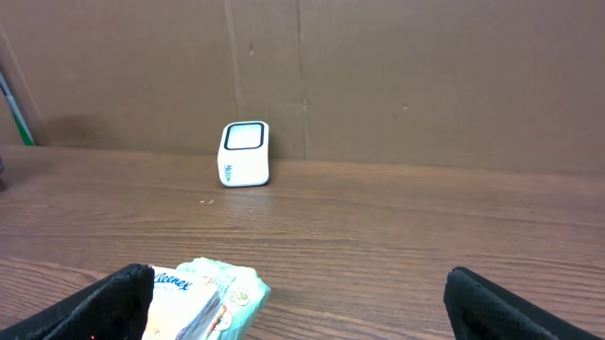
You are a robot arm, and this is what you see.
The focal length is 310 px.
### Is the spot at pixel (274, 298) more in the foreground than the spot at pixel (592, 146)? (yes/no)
yes

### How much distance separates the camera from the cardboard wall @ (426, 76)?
approx. 534 millimeters

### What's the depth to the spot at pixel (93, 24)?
approx. 669 millimeters

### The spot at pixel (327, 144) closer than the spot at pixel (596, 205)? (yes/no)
no

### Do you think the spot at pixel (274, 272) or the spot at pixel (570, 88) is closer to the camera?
the spot at pixel (274, 272)

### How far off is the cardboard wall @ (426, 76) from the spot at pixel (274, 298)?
approx. 442 millimeters

